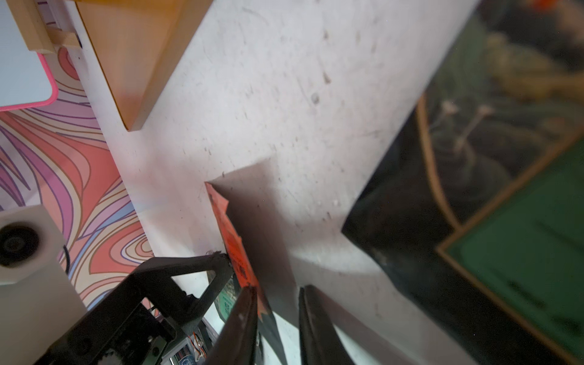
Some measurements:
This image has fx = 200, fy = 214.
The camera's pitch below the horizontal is 42°.
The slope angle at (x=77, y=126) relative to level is 84°.
